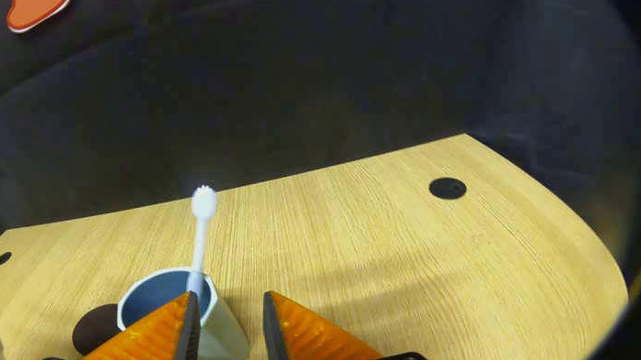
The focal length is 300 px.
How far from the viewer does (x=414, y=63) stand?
38.5 centimetres

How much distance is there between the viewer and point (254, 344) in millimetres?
220

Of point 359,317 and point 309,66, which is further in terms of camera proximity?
point 309,66

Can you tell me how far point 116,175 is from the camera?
1.284 ft

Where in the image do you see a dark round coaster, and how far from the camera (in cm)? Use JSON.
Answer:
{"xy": [93, 330], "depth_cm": 21.1}

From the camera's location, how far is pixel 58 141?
0.319m

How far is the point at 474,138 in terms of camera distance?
0.517m

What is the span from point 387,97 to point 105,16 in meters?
0.400

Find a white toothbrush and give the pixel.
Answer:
[201, 229]

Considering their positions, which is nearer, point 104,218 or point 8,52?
point 8,52

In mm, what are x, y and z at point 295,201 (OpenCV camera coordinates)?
(-34, 34, 406)

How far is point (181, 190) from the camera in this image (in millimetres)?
444

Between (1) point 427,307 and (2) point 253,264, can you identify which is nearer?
(1) point 427,307

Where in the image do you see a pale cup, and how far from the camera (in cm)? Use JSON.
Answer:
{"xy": [222, 343], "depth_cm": 17.2}

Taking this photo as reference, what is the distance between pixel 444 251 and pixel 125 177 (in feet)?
1.548

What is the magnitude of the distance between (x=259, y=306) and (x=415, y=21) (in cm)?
43.5

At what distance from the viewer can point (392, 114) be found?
43.8 cm

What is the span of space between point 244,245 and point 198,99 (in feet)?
0.732

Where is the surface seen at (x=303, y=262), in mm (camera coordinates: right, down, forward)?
(-14, 99, 303)

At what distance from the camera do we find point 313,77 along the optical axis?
14.45 inches
